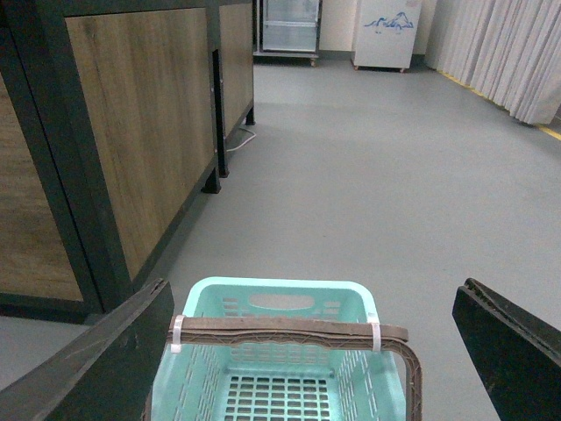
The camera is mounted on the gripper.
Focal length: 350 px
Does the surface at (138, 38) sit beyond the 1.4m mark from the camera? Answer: no
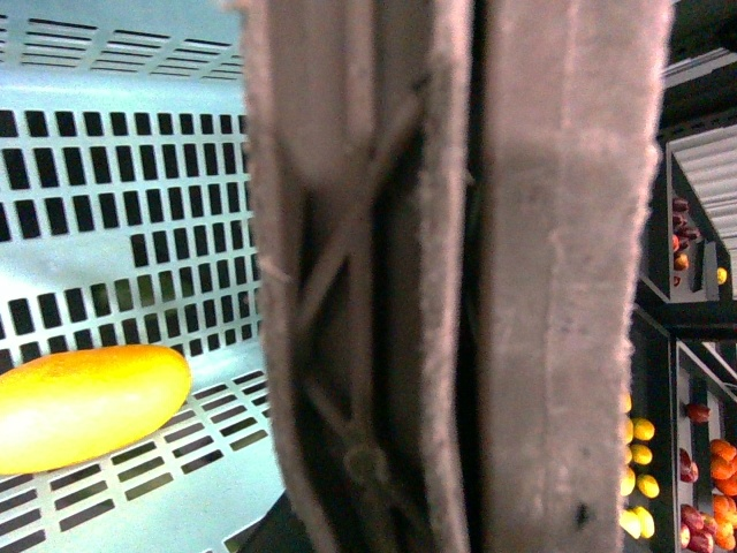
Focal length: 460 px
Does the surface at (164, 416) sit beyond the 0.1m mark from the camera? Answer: yes
